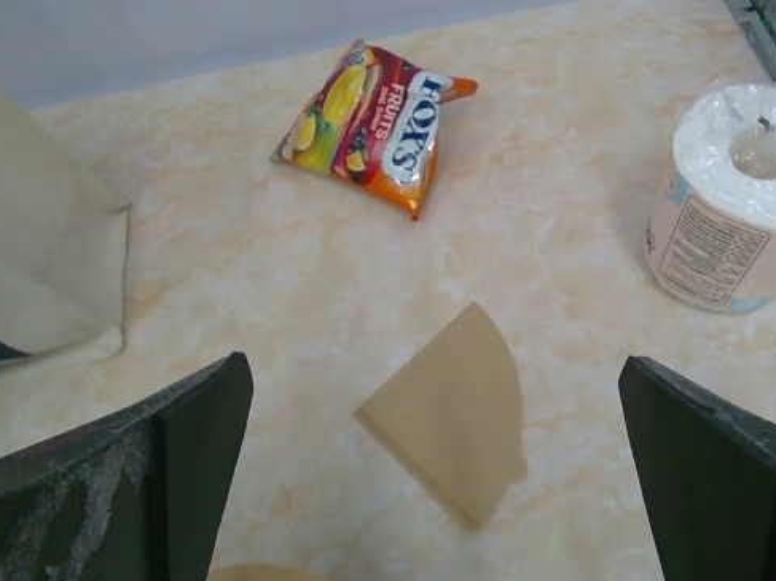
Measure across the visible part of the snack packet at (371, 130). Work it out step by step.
Real span ≈ 10.4 cm
Edge pixels: (349, 183), (401, 60)
Apparent span = sqrt((401 - 349)^2 + (183 - 60)^2) = 134 px
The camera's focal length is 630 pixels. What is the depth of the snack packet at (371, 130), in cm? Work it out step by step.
Depth = focal length * real span / apparent span = 630 * 10.4 / 134 = 48.9 cm
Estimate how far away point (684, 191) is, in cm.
36.3
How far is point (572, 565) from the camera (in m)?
0.37
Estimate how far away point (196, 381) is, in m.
0.12
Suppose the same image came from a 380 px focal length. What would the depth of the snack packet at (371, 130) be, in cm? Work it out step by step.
Depth = focal length * real span / apparent span = 380 * 10.4 / 134 = 29.5 cm
